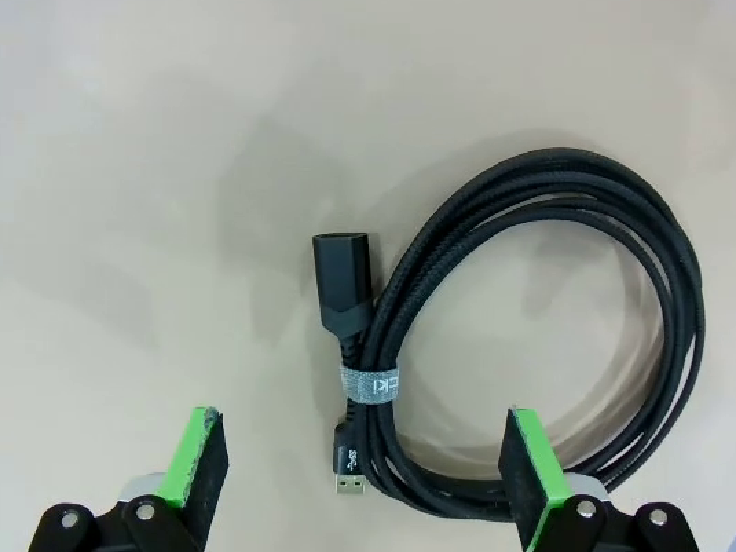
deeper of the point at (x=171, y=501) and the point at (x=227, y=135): the point at (x=227, y=135)
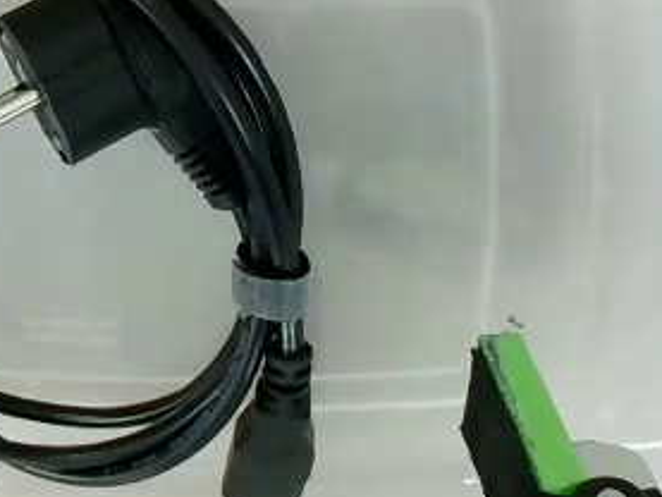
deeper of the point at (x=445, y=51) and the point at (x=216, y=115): the point at (x=445, y=51)
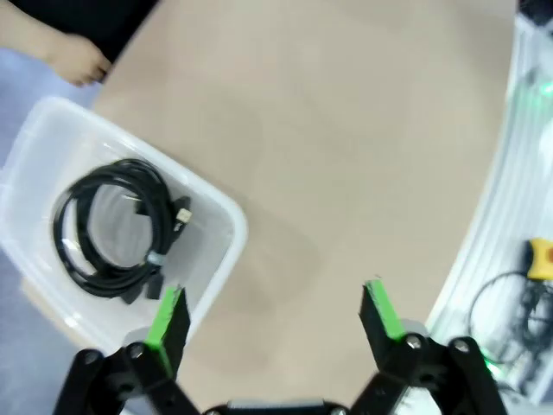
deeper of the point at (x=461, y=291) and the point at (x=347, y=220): the point at (x=461, y=291)
